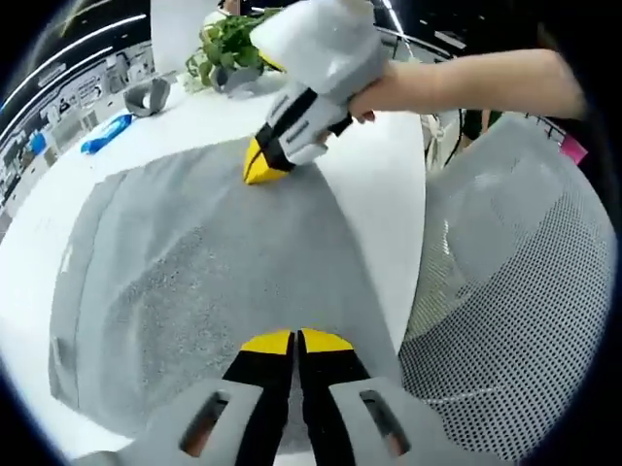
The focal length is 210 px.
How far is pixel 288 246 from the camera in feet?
0.57

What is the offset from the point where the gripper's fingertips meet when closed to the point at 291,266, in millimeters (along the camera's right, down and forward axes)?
(-8, -27, 38)

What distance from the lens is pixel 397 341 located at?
133 mm

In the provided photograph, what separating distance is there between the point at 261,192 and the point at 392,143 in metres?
0.28

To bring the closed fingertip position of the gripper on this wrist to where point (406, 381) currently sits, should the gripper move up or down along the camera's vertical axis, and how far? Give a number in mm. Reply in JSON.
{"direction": "down", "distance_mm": 62}

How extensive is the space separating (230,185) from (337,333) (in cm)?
18.1

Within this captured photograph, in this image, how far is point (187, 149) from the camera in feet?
0.85

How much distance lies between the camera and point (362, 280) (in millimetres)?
163

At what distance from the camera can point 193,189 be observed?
20.5 centimetres

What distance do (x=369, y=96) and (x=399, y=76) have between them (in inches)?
1.28

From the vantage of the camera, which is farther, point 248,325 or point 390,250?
point 390,250

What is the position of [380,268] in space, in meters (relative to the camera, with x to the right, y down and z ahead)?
(0.067, 0.028, 0.171)

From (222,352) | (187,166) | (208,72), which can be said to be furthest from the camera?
(208,72)

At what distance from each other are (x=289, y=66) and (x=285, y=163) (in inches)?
3.81

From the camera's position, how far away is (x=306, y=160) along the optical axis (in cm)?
16.9

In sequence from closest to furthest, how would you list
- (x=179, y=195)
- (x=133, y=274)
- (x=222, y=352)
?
1. (x=222, y=352)
2. (x=133, y=274)
3. (x=179, y=195)

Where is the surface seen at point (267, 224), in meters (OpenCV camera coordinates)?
(-0.033, -0.011, 0.185)

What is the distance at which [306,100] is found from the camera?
0.16m

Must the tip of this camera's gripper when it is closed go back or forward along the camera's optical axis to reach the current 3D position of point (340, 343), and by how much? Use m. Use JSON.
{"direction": "back", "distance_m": 0.037}

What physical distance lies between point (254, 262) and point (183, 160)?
0.20m

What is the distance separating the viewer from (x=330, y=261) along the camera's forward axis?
16.9cm

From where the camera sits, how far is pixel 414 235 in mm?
199

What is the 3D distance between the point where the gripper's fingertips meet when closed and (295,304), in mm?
20

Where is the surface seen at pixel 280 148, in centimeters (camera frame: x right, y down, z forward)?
(-2.2, -8.0, 17.3)

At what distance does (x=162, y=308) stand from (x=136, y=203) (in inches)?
5.80

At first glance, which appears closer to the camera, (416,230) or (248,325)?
(248,325)

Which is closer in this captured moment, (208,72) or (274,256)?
(274,256)
